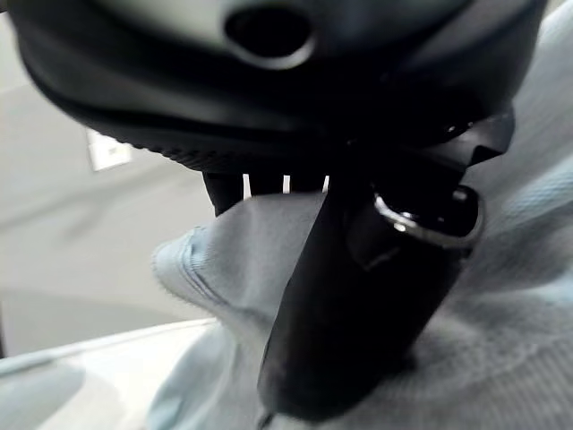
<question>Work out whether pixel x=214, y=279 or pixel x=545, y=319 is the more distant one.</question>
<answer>Pixel x=214, y=279</answer>
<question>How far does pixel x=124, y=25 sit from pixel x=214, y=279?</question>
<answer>0.072 m</answer>
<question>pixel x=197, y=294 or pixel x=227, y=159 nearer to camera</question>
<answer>Pixel x=227, y=159</answer>
